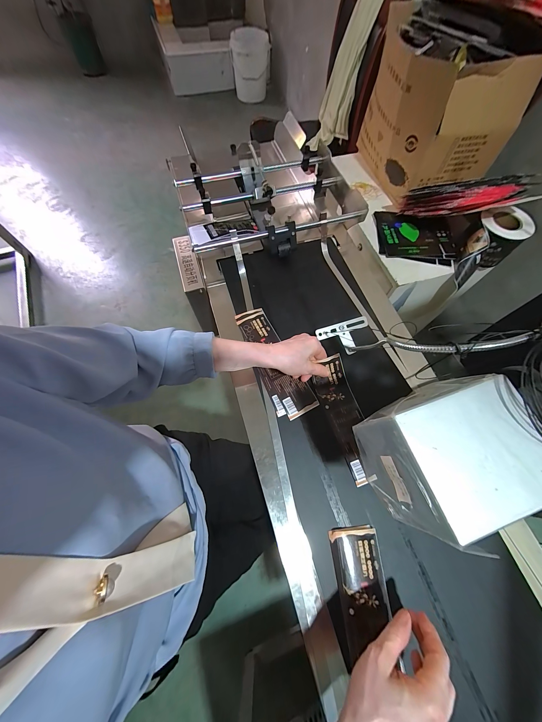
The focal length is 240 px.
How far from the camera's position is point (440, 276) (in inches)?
29.92

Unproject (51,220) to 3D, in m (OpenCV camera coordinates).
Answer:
(-1.305, -0.839, 1.442)

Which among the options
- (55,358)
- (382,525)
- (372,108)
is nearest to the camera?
(55,358)

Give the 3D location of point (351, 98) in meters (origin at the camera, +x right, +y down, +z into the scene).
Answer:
(0.325, -1.063, 0.978)

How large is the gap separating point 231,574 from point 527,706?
1.463 feet

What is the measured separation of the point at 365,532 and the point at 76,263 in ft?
5.844

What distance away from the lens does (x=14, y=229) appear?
4.520 ft

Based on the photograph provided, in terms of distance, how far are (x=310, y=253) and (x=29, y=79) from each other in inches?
100.51

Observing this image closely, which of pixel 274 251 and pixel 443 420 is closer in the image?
pixel 443 420

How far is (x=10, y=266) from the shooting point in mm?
1354

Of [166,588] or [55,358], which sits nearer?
[55,358]

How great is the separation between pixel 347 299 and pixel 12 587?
58.0 cm

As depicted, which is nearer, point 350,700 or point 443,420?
point 443,420

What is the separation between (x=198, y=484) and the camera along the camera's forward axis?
495mm

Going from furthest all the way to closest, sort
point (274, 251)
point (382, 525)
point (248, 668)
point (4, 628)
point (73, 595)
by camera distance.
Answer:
point (248, 668) → point (274, 251) → point (382, 525) → point (73, 595) → point (4, 628)

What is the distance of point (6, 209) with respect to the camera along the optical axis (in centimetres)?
143.3

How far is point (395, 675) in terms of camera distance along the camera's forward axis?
255 millimetres

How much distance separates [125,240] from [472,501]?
174.6 centimetres

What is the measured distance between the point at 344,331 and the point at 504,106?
2.601 ft

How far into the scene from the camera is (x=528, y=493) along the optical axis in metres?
0.178

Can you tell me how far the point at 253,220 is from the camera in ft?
2.068

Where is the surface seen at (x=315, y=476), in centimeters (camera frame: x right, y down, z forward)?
(7.7, 20.1, 41.9)

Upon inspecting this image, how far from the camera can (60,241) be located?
140.7cm
